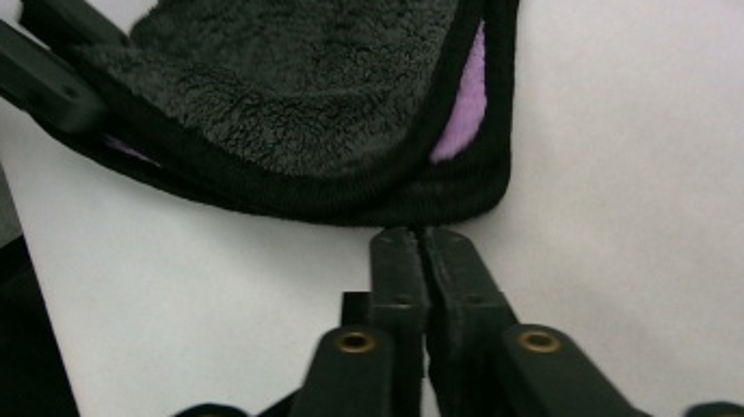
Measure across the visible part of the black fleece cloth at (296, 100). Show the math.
Actual size ≈ 12.8 cm
Edges: (107, 100), (511, 100)
Size in the image = 511 − 107 = 404 px
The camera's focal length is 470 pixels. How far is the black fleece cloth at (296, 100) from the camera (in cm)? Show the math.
Depth = focal length × actual size ÷ size in the image = 470 × 12.8 ÷ 404 = 14.9 cm
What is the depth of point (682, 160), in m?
0.15
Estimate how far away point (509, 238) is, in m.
0.15
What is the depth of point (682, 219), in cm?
14.2
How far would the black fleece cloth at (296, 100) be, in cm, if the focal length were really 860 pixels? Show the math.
Depth = focal length × actual size ÷ size in the image = 860 × 12.8 ÷ 404 = 27.2 cm
